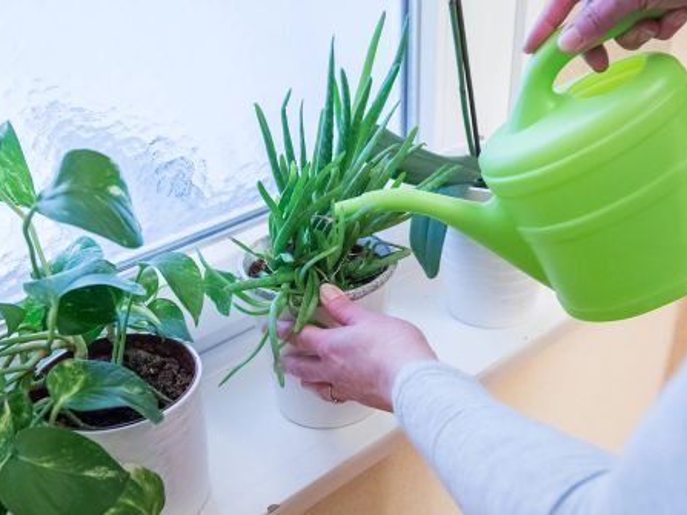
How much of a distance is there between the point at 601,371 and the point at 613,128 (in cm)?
60

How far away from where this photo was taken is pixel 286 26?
637 mm

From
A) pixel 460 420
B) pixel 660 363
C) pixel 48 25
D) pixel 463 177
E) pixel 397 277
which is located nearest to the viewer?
pixel 460 420

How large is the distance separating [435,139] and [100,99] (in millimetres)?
319

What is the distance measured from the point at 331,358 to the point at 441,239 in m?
0.16

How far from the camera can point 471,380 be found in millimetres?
416

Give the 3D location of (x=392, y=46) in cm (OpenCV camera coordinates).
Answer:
(5, -20, 71)

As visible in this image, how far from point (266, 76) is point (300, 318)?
0.25 m

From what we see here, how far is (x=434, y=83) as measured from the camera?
0.71 m

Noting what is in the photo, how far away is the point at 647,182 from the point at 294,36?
358mm

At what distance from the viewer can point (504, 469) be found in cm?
34

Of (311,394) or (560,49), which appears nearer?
(560,49)

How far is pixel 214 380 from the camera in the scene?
2.14 ft

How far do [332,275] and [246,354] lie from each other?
19 centimetres

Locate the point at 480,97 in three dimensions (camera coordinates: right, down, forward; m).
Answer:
(0.13, -0.16, 0.74)

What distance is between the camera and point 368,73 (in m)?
0.52

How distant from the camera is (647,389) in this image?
1052 mm

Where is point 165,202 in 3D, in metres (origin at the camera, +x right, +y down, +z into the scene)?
(-0.14, -0.04, 0.63)

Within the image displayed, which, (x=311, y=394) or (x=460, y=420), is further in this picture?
(x=311, y=394)

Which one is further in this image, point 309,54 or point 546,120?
point 309,54

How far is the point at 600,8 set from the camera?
43 centimetres

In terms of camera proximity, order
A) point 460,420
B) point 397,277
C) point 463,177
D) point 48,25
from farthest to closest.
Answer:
point 397,277 > point 463,177 > point 48,25 > point 460,420

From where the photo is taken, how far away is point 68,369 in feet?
1.31
